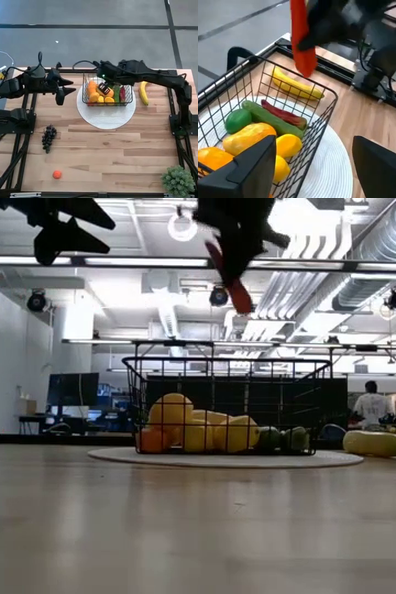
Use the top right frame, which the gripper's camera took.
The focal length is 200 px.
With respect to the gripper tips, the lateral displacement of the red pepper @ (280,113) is 58 mm to the left.
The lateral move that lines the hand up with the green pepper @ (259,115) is 102 mm to the left.
